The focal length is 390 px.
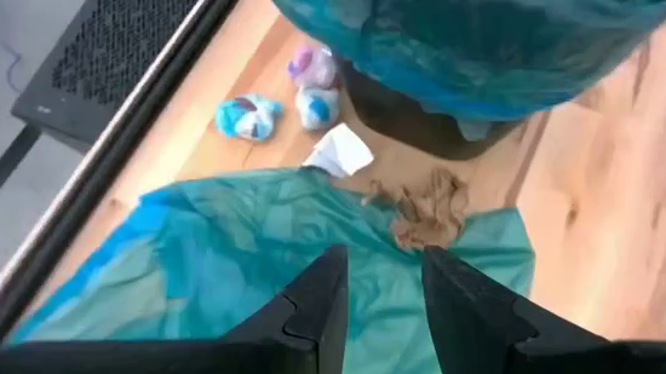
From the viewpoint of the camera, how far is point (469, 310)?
7.2 centimetres

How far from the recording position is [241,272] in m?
0.339

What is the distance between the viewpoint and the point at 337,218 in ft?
1.101

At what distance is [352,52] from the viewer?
201mm

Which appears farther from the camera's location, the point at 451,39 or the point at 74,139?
the point at 74,139

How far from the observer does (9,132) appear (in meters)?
1.286

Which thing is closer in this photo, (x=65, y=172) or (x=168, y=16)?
(x=168, y=16)

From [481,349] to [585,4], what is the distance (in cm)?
14.7

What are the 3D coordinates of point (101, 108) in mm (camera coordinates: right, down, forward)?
(-368, -125, 643)

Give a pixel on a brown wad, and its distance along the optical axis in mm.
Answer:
[430,212], 337 mm

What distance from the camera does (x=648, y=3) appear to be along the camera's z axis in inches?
5.83

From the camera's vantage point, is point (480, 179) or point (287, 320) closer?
point (287, 320)

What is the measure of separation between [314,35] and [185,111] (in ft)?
0.836

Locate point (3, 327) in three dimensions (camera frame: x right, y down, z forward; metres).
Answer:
(-0.287, 0.123, 0.352)

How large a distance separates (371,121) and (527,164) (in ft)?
0.514

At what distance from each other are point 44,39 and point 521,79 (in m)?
1.644

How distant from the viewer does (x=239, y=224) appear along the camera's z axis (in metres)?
0.356

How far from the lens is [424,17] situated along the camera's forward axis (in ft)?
0.577
